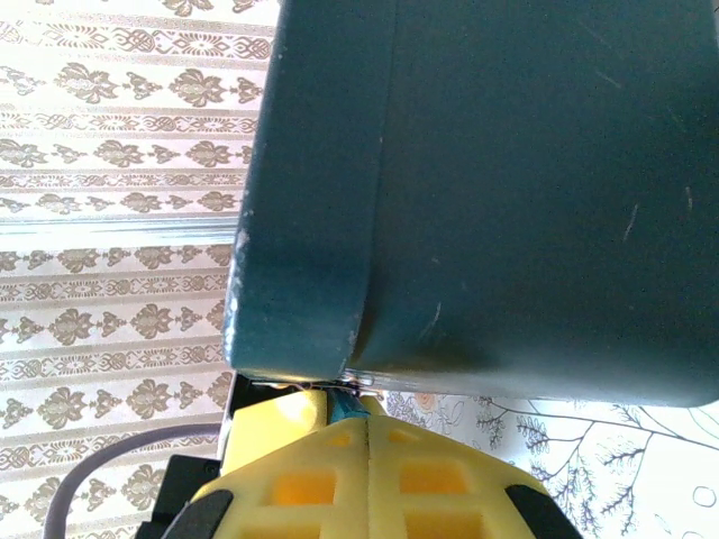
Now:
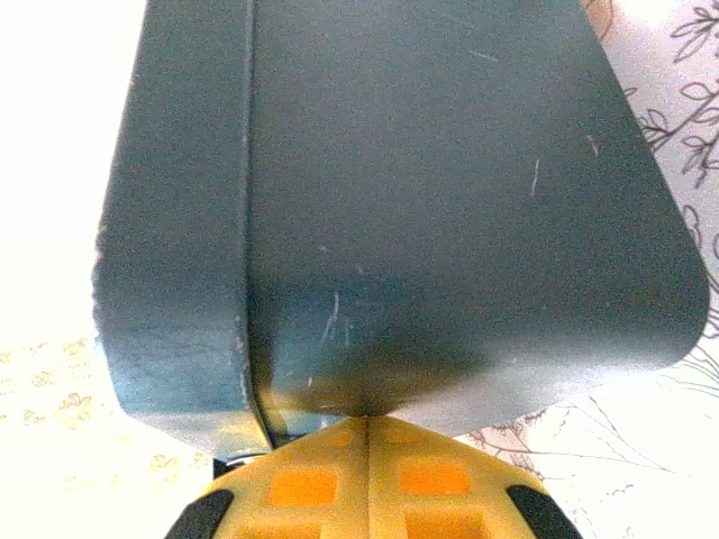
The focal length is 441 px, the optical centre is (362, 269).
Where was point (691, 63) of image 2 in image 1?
out of view
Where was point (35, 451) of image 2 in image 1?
[26, 350]
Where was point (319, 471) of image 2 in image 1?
moved
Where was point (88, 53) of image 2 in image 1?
out of view
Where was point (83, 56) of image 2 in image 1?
out of view
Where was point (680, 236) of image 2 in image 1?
out of view
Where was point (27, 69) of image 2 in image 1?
out of view
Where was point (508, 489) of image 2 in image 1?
on the gripper
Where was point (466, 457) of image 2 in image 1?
on the gripper
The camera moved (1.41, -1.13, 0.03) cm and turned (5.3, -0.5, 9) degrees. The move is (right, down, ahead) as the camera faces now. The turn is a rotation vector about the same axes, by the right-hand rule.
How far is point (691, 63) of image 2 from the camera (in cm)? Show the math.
In image 1: out of view, so can't triangulate
Estimated depth ≈ 7.6 cm
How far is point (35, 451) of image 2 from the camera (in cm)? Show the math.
In image 1: (26, 350)
Lens distortion: small
Corrected for the turn = (26, 350) rotated by (-5.3, 0.5, -9) degrees = (43, 445)
Disparity in x = 43 - 35 = 8 px, too small to triangulate
Estimated depth ≈ 74.2 cm
